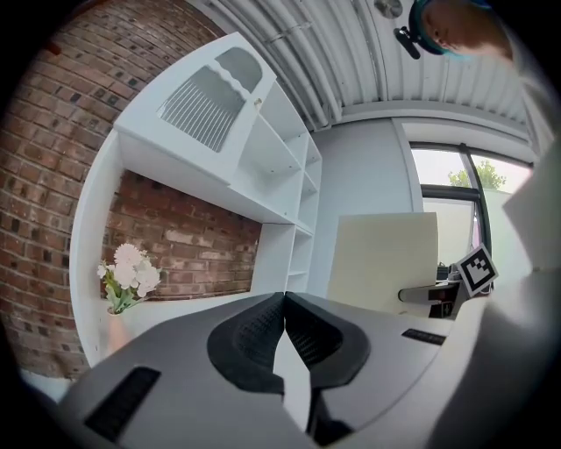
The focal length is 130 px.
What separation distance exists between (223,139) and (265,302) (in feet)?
1.255

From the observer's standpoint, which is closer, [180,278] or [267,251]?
[180,278]

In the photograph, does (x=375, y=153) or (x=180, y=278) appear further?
(x=375, y=153)

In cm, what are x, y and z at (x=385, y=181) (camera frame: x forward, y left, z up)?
(97.3, -91.6, 39.0)

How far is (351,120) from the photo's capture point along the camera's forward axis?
1.212 metres

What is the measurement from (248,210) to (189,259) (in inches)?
13.64

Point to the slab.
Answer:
[384,260]

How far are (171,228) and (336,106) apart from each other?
161.1cm

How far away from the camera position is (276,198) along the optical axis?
2.465ft

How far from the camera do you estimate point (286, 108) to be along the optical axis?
23.87 inches

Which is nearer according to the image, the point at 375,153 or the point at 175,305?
the point at 175,305

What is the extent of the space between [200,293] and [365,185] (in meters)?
1.439

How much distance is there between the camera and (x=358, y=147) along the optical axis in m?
1.168

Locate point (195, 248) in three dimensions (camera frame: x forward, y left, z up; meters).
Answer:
(0.538, 0.394, -0.109)

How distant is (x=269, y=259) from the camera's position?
2.279 ft

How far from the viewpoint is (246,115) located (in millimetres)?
343

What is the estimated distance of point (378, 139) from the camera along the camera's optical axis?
107.3 centimetres

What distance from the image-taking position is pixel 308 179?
800mm
